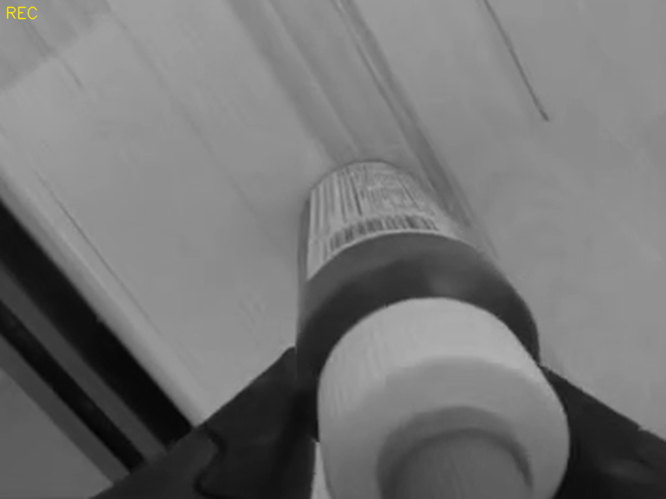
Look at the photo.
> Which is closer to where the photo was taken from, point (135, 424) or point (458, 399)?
Point (458, 399).
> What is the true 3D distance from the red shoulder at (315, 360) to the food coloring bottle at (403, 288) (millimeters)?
Roughly 15 mm.
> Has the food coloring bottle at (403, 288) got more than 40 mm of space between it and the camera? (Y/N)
Y.
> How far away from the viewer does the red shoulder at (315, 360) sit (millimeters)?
Roughly 82 mm.
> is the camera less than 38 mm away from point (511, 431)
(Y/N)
N.
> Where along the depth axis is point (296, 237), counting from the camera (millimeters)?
Roughly 160 mm.
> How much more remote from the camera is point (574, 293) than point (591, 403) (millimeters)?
Roughly 93 mm.
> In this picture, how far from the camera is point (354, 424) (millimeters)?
Roughly 68 mm.
